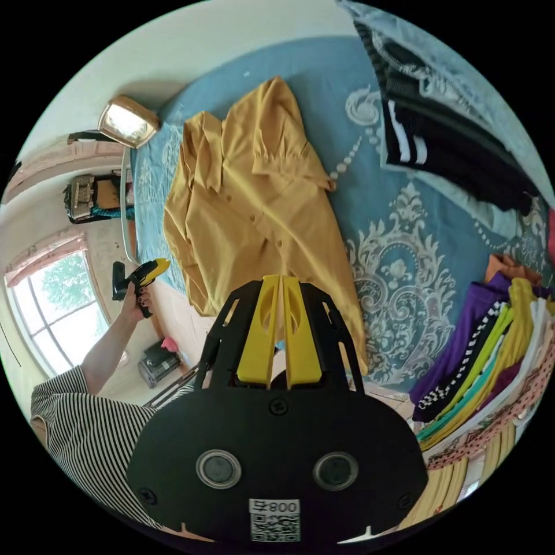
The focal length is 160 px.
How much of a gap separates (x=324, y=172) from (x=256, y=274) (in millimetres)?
309

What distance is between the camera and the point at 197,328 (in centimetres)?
234.1

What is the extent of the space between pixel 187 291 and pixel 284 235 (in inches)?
19.76

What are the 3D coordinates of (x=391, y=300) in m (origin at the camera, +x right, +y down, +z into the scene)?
(0.258, 0.042, 0.315)

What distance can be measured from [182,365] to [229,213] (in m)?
4.86

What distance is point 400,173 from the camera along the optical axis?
22.0cm

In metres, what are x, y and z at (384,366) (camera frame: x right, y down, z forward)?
(0.303, 0.241, 0.363)

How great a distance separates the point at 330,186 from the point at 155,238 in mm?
988

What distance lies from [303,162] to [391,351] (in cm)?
50.0

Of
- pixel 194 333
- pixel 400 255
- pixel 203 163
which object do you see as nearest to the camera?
pixel 400 255

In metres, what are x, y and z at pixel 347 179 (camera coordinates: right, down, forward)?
(0.145, -0.214, 0.281)

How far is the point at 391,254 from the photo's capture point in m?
0.29

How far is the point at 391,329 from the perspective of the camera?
331 millimetres

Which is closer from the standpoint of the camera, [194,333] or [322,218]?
[322,218]

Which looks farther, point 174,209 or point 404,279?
point 174,209

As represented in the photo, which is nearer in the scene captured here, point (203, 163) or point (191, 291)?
point (203, 163)

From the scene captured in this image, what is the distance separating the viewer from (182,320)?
259.0cm

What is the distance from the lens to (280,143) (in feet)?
0.93

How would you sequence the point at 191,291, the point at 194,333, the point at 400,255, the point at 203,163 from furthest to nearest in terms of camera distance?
the point at 194,333
the point at 191,291
the point at 203,163
the point at 400,255

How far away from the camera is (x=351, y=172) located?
0.27 meters

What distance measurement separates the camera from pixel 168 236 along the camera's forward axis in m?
0.55

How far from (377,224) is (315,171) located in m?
0.17

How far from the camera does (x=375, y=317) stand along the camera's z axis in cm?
34.4
